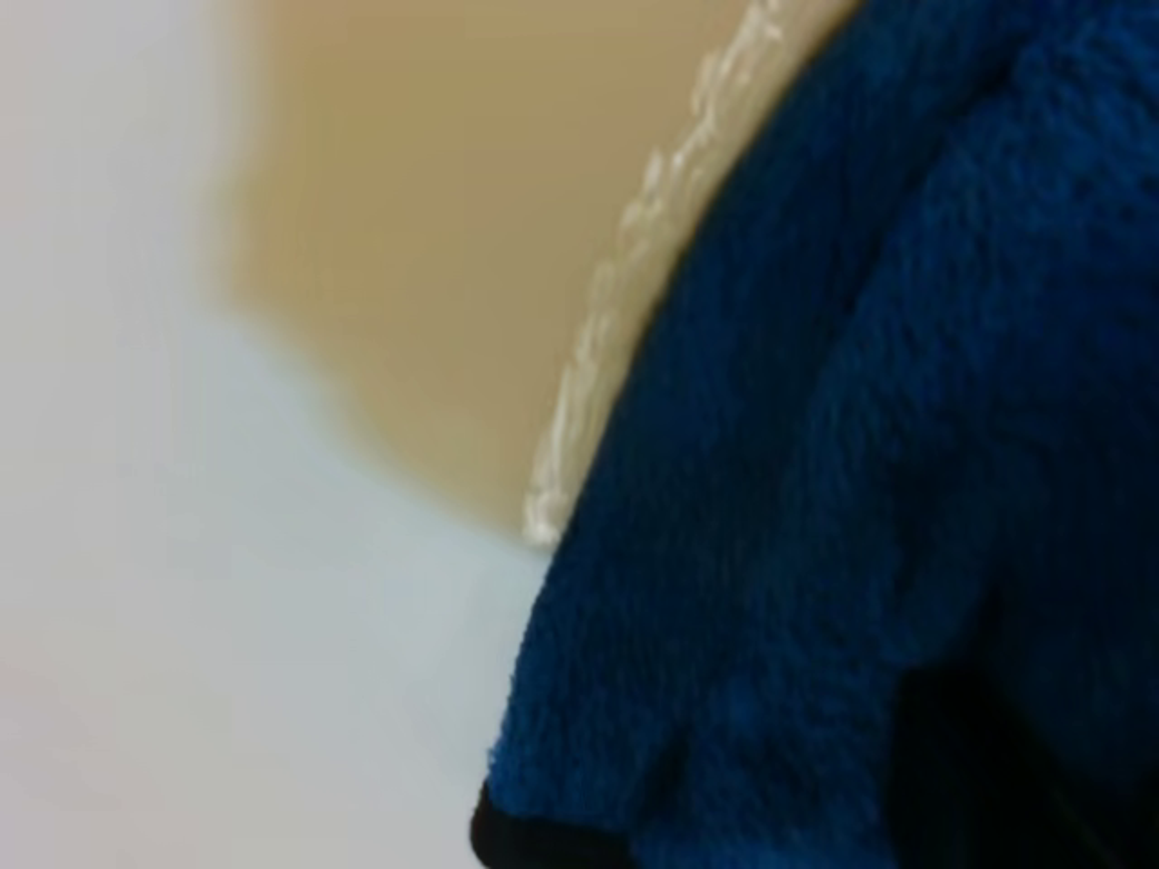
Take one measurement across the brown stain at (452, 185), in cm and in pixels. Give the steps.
Physical size: about 3.9 cm
Edge pixels: (262, 103), (599, 250)
Size in pixels = sqrt((599 - 262)^2 + (250 - 103)^2) = 368 px
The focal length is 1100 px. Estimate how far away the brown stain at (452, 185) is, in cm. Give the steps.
Depth = focal length * physical size / size in pixels = 1100 * 3.9 / 368 = 11.7 cm
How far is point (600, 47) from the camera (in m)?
0.107
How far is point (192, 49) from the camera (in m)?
0.117
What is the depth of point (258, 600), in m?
0.149
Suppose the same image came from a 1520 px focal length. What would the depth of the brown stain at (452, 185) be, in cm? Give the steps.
Depth = focal length * physical size / size in pixels = 1520 * 3.9 / 368 = 16.1 cm
